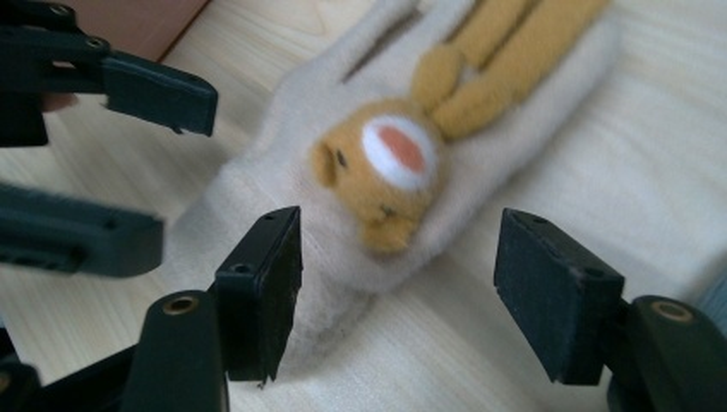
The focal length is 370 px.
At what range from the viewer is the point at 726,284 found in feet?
0.36

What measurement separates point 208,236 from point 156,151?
10.5 centimetres

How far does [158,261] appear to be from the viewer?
4.31 inches

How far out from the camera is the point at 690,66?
0.14m

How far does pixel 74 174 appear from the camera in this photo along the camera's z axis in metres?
0.23

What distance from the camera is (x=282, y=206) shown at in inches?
4.71

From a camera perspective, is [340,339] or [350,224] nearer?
[350,224]

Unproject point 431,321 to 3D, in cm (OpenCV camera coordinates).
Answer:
(2.6, 4.3, 14.0)

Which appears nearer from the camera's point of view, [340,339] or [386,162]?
[386,162]

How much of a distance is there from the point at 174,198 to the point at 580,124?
19.6cm

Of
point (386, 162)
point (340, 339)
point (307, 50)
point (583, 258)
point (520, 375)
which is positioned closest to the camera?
point (583, 258)

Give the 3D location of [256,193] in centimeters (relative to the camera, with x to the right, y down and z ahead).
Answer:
(-3.7, -0.4, 13.0)

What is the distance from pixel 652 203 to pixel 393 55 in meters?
0.11

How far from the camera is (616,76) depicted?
0.471ft

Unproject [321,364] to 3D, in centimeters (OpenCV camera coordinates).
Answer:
(-1.6, 6.3, 14.8)

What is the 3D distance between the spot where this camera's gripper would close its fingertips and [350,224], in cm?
1.7

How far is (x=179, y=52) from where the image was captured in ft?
0.76

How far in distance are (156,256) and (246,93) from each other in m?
0.12

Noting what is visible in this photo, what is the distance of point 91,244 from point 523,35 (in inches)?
5.97

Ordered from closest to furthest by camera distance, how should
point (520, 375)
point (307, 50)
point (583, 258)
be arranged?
point (583, 258)
point (520, 375)
point (307, 50)

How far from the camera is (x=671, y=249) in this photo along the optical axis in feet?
0.40

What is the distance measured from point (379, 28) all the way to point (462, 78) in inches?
1.71

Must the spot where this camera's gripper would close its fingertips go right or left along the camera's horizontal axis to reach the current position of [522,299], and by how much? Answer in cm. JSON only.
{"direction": "right", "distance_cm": 2.8}

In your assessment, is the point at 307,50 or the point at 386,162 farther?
the point at 307,50

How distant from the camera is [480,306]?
0.14 metres

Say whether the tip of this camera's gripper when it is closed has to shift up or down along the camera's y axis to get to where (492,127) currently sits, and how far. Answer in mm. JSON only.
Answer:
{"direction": "up", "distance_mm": 34}

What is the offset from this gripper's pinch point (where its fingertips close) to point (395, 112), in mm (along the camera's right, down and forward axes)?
(1, -35, 2)
